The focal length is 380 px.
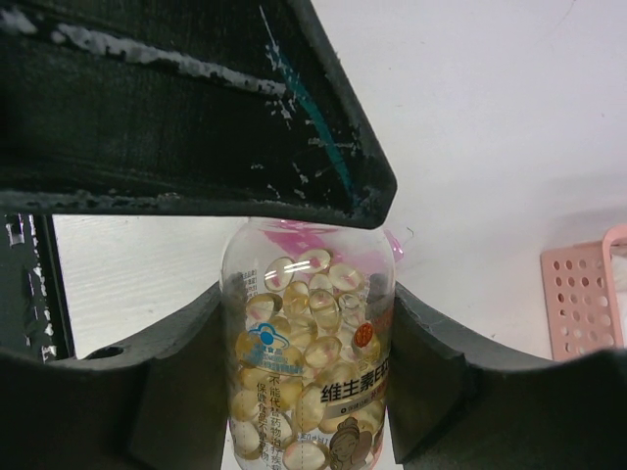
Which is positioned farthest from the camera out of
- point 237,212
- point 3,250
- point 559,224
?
point 559,224

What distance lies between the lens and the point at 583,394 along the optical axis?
0.04 meters

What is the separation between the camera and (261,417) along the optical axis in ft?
0.33

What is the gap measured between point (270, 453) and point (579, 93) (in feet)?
1.53

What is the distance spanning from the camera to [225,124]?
0.07 meters

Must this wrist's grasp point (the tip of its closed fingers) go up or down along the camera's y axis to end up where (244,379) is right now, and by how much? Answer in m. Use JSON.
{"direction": "down", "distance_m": 0.021}

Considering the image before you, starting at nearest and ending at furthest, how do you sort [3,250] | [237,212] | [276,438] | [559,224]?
[237,212] → [276,438] → [3,250] → [559,224]

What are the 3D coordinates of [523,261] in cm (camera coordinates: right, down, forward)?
(20.5, 2.5, 37.0)

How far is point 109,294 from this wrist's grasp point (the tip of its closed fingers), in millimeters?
244

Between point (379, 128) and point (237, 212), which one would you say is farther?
point (379, 128)

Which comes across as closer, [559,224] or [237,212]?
[237,212]

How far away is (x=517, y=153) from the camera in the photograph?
0.38 metres

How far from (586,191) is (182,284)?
1.330 ft

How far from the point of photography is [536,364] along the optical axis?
0.06m

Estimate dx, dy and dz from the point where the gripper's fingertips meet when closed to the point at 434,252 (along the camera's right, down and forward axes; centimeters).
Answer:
(11.6, -0.2, 21.0)

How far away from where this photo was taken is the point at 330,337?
0.306 ft

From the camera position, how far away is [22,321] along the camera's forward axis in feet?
1.01

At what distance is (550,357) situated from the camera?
364mm

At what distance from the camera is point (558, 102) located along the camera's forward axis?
39.4cm

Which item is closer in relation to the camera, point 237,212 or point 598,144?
point 237,212

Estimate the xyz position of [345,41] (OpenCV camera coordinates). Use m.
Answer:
(0.031, -0.190, 0.371)

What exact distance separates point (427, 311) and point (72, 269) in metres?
0.32

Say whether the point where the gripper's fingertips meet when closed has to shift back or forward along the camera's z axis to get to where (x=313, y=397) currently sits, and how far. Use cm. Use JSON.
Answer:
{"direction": "back", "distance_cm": 5.4}

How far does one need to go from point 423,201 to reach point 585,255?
0.456 feet

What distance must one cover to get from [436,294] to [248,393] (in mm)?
288

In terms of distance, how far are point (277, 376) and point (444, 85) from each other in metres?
0.37

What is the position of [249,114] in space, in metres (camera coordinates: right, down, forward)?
(-0.011, -0.021, 0.067)
